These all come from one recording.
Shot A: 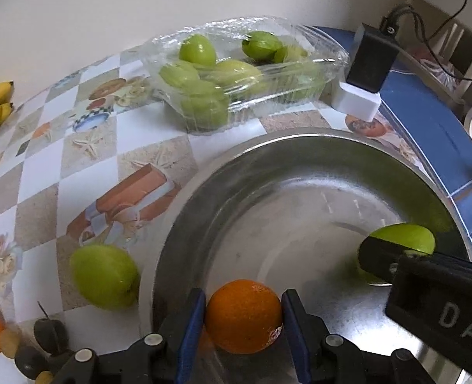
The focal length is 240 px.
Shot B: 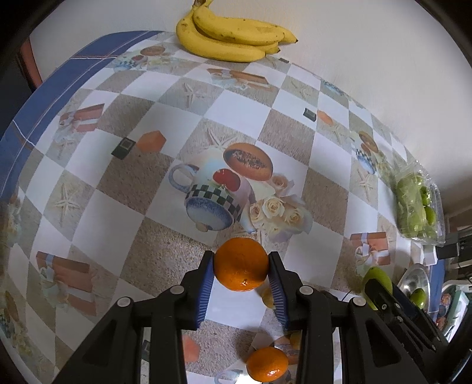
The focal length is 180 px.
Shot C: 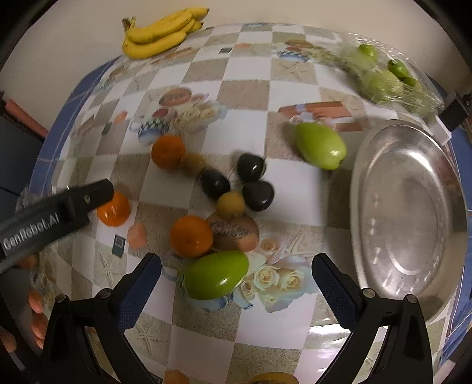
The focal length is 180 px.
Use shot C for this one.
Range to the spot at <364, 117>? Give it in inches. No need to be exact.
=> 7
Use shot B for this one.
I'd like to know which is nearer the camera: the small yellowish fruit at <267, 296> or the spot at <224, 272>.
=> spot at <224, 272>
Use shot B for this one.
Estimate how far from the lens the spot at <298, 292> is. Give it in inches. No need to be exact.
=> 3
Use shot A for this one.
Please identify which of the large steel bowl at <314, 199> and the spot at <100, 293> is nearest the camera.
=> spot at <100, 293>
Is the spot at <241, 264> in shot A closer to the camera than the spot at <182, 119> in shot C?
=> Yep.
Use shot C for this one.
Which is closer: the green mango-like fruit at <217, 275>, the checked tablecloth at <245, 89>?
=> green mango-like fruit
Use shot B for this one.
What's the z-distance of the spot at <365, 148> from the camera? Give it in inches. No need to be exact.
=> 9
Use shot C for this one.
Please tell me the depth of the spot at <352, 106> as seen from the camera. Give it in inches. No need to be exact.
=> 7
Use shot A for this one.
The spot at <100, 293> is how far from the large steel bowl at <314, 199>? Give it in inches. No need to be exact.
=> 6
